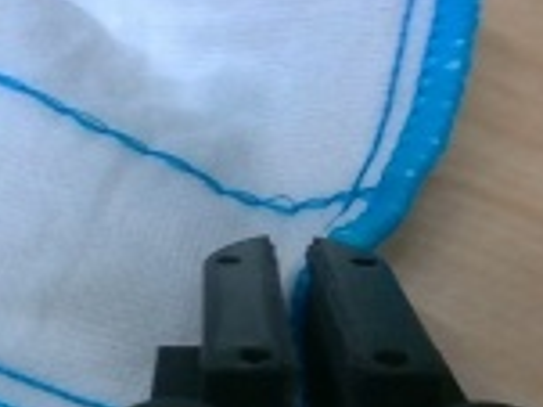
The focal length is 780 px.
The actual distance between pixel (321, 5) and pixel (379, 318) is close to 2.4 in.
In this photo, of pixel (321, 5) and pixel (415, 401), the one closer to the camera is pixel (415, 401).
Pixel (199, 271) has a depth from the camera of 4.0 in.
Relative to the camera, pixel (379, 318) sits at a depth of 3.2 in.
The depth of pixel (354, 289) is 3.4 in.
